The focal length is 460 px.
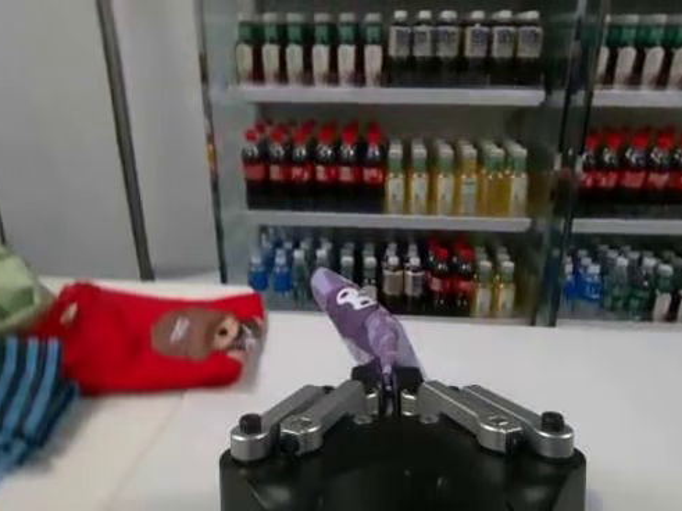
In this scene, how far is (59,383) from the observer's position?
1.455 ft

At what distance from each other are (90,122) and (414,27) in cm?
143.5

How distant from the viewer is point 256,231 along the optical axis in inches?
64.41

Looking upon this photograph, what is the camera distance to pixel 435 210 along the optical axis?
1.371m

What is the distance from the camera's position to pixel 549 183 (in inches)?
48.10

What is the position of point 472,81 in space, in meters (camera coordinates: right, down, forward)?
(0.372, -0.488, 1.276)

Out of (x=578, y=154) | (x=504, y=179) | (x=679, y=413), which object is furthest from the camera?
(x=504, y=179)

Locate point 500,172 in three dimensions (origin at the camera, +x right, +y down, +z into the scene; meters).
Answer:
(0.469, -0.241, 1.326)

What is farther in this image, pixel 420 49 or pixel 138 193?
pixel 138 193

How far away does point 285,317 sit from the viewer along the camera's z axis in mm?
634

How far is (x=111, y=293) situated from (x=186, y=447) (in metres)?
0.314

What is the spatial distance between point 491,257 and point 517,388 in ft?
3.476

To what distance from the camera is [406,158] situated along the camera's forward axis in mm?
1367

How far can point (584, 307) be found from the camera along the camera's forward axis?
1393mm

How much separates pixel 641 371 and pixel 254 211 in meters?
1.105

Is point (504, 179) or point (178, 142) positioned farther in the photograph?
point (178, 142)

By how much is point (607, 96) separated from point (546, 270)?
19.68 inches

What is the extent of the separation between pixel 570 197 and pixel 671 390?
0.824 metres

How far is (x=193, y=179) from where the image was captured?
202.9 centimetres

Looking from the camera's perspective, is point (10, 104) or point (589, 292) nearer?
point (589, 292)

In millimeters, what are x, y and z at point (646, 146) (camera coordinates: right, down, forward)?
(878, -312, 1275)

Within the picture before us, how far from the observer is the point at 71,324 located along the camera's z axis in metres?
0.560

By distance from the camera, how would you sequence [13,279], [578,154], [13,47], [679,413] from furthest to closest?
[13,47] → [578,154] → [13,279] → [679,413]
